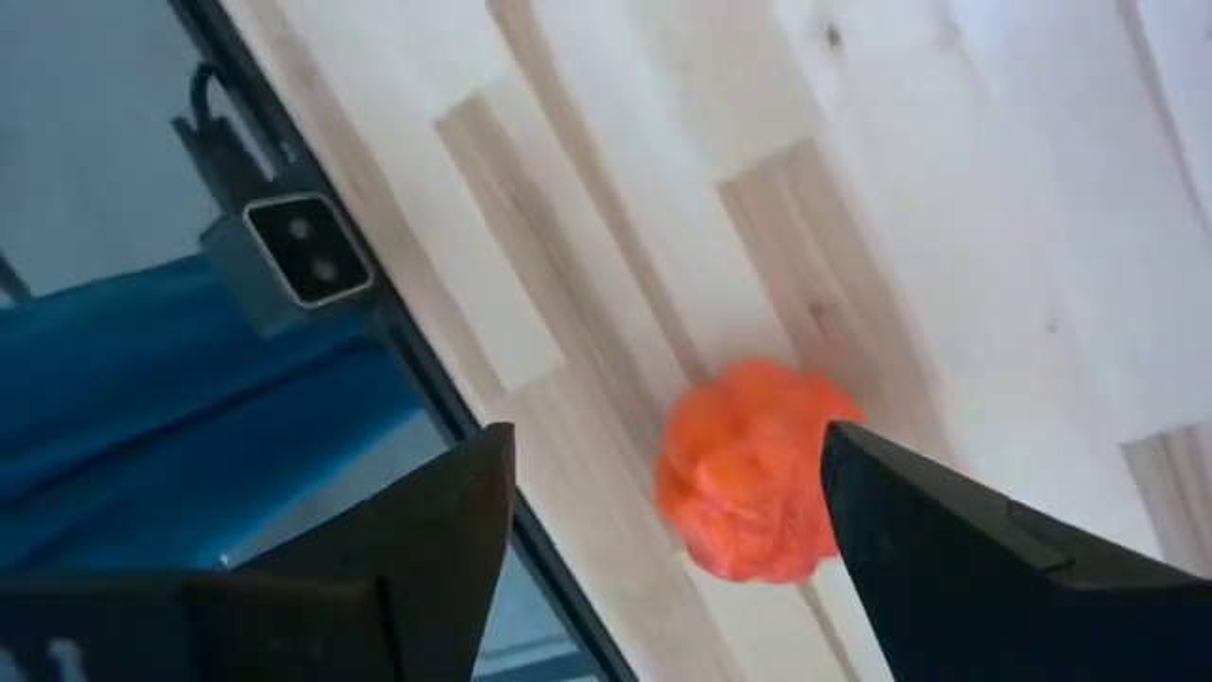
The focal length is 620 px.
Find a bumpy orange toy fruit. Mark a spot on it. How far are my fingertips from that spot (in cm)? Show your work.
Where the fingertips would meet: at (676, 449), depth ≈ 10.9 cm
Bumpy orange toy fruit: at (754, 470), depth ≈ 19.7 cm
Ahead = object depth - fingertip depth = 19.7 - 10.9 = 8.8 cm
Right of the fingertips ≈ 3.4 cm
Down from the fingertips ≈ 2.2 cm
Distance = sqrt(ahead^2 + right^2 + down^2) = sqrt(8.8^2 + 3.4^2 + 2.2^2) = 9.7 cm
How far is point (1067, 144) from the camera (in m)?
0.195
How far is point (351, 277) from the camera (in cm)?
24.5
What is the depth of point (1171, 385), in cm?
21.1
